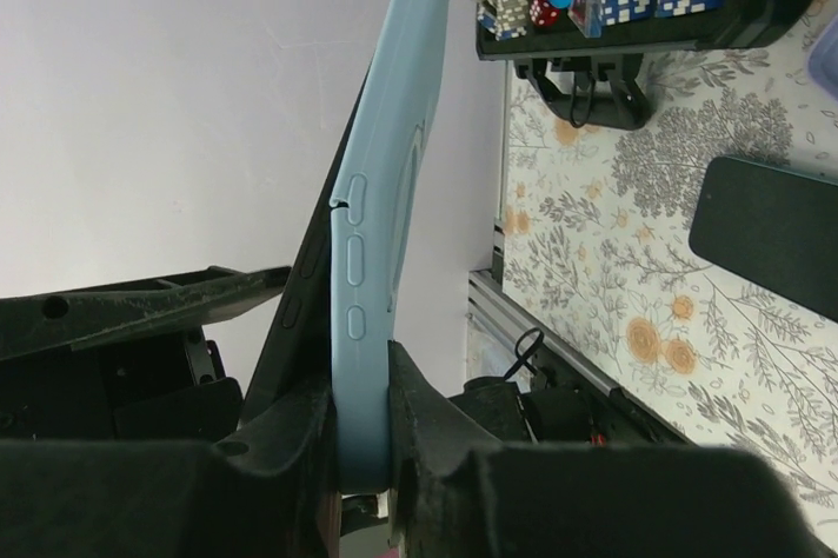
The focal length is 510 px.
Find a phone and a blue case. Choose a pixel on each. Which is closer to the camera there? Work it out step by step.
Phone: pixel (777, 220), depth ≈ 29.5 cm
Blue case: pixel (390, 134), depth ≈ 12.0 cm
Depths: 12.0 < 29.5
Closer to the camera: blue case
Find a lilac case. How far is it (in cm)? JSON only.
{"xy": [832, 64], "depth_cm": 26.1}
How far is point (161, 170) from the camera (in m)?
0.64
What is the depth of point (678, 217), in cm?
37.7
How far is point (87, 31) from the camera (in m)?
0.56
